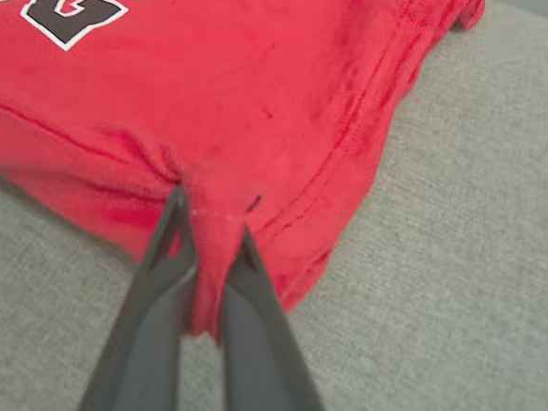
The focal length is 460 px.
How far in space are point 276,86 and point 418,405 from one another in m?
0.13

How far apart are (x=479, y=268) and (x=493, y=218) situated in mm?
25

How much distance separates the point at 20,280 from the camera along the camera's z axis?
16.3 cm

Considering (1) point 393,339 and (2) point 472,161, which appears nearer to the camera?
(1) point 393,339

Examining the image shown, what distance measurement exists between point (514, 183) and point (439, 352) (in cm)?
8.5

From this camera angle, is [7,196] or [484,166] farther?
[484,166]

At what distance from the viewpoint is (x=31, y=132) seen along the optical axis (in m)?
0.16

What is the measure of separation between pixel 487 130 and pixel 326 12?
0.09 meters

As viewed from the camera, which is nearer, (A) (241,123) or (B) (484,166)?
(A) (241,123)

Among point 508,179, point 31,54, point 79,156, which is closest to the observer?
point 79,156

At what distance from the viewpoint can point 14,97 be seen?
16.9 centimetres

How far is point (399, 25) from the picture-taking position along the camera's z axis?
22.5 centimetres

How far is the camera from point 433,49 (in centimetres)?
25.4

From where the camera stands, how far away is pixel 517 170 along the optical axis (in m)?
0.22

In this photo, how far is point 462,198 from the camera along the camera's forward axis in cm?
21.1

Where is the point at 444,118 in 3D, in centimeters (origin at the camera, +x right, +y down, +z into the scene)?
(7.8, -4.1, 23.0)

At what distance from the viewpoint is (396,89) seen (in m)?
0.21

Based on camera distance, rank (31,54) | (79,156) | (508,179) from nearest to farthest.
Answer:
(79,156) → (31,54) → (508,179)

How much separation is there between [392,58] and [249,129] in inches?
3.04

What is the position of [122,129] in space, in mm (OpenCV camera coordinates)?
(-58, -29, 169)

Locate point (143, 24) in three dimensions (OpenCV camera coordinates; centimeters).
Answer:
(-6.3, -8.8, 21.1)

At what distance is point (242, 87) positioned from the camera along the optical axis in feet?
0.67

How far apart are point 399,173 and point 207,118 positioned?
0.09m
